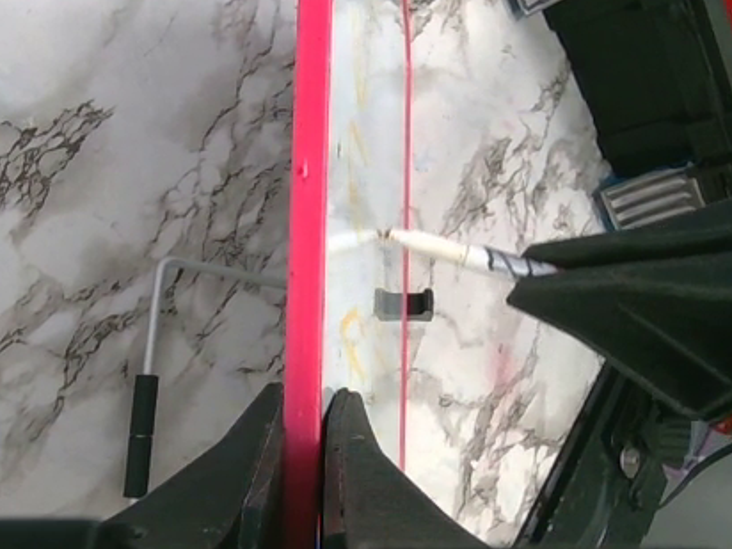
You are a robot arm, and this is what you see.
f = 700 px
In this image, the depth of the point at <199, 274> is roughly 32.8 cm.
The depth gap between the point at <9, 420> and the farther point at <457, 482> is 18.4 cm.
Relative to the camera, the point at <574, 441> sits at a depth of 54.4 cm.
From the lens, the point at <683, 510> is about 66.1 cm away.
